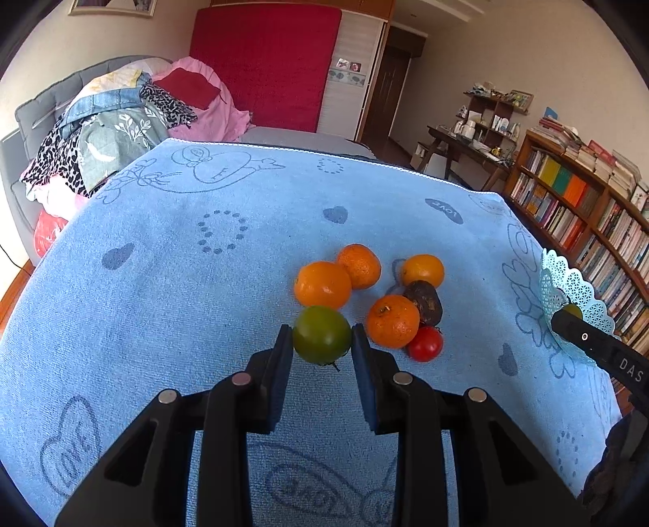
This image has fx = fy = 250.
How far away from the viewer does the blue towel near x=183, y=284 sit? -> ~6.7 inches
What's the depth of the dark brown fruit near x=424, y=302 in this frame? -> ~7.2 inches
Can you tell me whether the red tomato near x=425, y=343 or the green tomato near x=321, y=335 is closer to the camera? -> the green tomato
